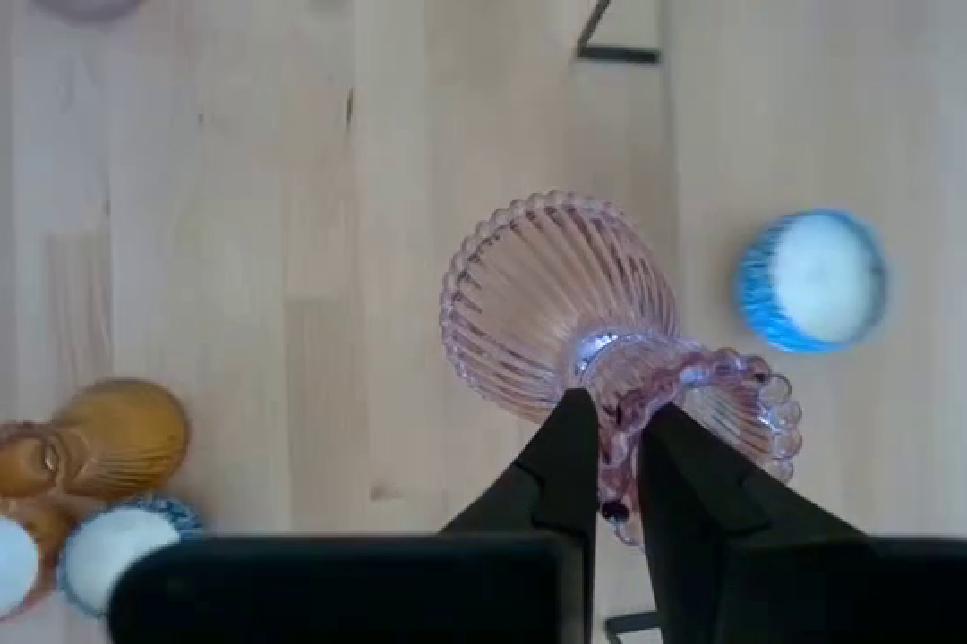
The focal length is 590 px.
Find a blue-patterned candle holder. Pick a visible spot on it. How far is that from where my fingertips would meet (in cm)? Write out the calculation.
Where the fingertips would meet: pixel (622, 420), depth ≈ 10.9 cm
Blue-patterned candle holder: pixel (756, 294), depth ≈ 24.8 cm
Forward = object depth - fingertip depth = 24.8 - 10.9 = 13.9 cm
Right of the fingertips ≈ 7.1 cm
Down from the fingertips ≈ -3.0 cm
Distance = √(forward² + right² + down²) = √(13.9² + 7.1² + (-3.0)²) = 15.9 cm
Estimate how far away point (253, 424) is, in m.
0.35
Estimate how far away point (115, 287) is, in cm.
34.0
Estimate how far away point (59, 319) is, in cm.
33.2
